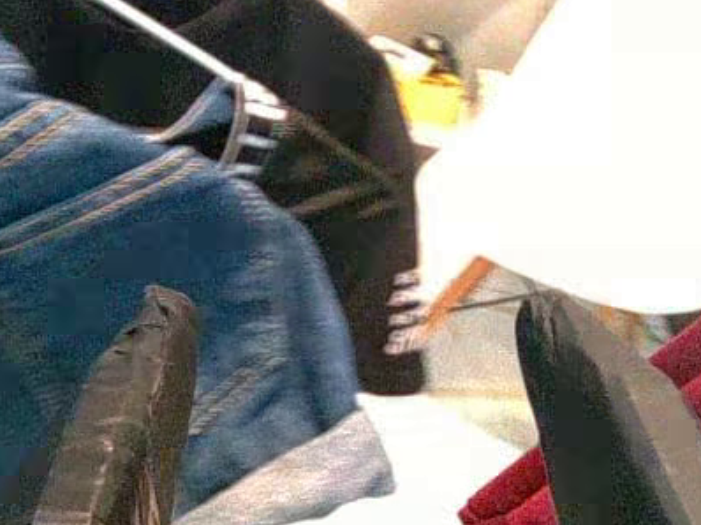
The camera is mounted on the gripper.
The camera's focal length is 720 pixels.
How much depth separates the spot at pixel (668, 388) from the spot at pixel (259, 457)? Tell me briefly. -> I'd say 221 millimeters.
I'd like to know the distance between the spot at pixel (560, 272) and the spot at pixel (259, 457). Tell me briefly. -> About 675 millimeters, straight-line.
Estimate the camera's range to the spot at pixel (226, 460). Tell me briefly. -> Approximately 301 millimeters.
